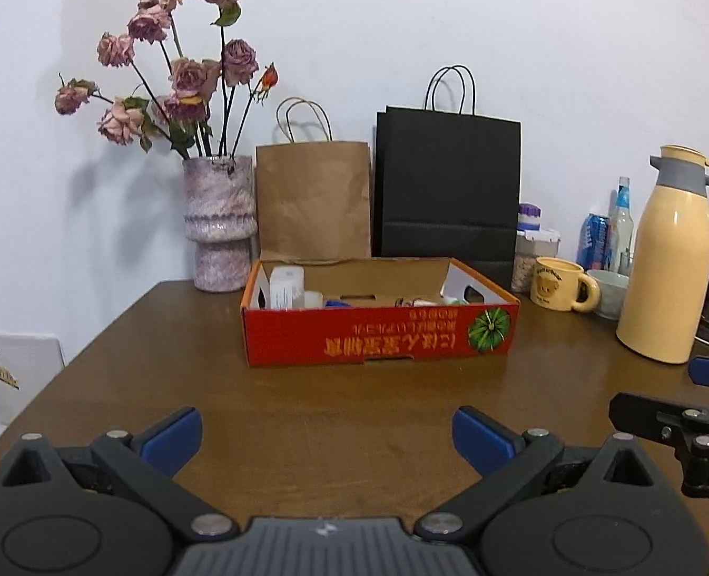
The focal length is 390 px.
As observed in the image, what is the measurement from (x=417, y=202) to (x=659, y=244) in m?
0.403

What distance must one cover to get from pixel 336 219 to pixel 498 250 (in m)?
0.298

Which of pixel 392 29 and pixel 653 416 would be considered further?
pixel 392 29

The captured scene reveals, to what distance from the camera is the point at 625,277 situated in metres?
0.641

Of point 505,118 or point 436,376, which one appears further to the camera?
point 505,118

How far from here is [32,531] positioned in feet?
0.127

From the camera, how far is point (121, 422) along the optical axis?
1.002ft

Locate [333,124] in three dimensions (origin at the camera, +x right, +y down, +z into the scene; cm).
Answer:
(-3.7, -31.5, 70.9)

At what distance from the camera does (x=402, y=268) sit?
2.143 ft

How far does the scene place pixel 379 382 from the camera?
0.405 meters

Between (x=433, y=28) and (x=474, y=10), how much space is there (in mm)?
112

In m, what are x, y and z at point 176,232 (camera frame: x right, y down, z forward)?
(-0.362, -0.118, 0.744)

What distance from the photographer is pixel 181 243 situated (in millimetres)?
753

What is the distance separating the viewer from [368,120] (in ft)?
2.336

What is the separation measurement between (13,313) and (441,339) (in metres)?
1.047

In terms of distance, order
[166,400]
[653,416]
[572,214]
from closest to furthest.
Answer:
1. [653,416]
2. [166,400]
3. [572,214]

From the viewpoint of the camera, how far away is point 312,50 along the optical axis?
65.9 cm

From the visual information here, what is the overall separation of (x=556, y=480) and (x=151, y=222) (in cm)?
82.5

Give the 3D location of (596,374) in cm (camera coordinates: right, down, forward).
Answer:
(30.9, 10.4, 42.2)

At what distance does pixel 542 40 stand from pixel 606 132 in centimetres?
26.2

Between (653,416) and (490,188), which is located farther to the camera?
(490,188)

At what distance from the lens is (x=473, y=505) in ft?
0.209

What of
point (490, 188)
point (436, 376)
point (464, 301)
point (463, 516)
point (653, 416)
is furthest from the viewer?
point (490, 188)
